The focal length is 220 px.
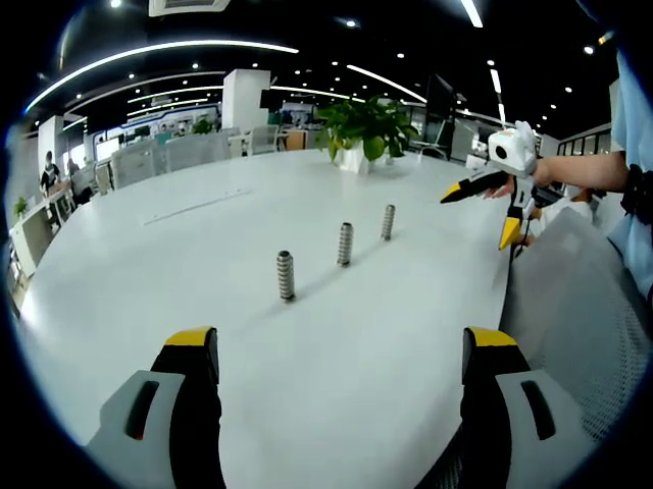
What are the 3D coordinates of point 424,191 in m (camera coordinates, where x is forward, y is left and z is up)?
(0.645, -0.290, 0.152)

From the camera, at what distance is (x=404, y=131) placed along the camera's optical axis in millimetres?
674

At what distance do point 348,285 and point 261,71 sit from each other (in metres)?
5.856

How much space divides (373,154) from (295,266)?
0.529 metres

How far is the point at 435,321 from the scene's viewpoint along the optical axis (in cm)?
20.2

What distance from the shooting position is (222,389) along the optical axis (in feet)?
0.400

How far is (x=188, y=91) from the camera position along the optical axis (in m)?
4.013

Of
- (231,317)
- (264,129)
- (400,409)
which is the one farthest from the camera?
(264,129)

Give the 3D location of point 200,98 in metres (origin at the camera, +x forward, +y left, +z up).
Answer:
(4.460, 4.002, 4.152)

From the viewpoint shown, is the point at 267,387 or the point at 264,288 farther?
the point at 264,288

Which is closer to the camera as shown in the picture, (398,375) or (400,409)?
(400,409)

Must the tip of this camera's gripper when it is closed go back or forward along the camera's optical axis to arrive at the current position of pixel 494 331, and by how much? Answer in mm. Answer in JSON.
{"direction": "back", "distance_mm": 36}

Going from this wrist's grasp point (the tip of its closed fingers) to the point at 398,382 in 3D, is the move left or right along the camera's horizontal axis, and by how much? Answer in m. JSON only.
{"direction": "right", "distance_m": 0.049}

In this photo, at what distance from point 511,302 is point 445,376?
190mm

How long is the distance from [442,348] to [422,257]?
0.162 meters

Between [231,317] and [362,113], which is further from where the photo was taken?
[362,113]

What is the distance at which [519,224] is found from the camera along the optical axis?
21.2 cm

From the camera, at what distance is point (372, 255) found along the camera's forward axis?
308 millimetres

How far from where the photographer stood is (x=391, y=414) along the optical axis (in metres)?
0.118

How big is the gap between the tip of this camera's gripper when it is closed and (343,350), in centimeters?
7.0

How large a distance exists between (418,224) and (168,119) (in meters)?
6.742

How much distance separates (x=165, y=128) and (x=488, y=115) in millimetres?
8754

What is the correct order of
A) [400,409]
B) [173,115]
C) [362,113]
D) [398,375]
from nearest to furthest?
1. [400,409]
2. [398,375]
3. [362,113]
4. [173,115]

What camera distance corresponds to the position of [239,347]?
16.1 cm

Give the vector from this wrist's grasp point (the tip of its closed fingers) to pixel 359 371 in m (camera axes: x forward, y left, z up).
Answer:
(0.038, -0.017, -0.052)

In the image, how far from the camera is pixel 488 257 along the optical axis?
0.320 meters

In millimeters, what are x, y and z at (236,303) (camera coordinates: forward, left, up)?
(207, 106, -70)
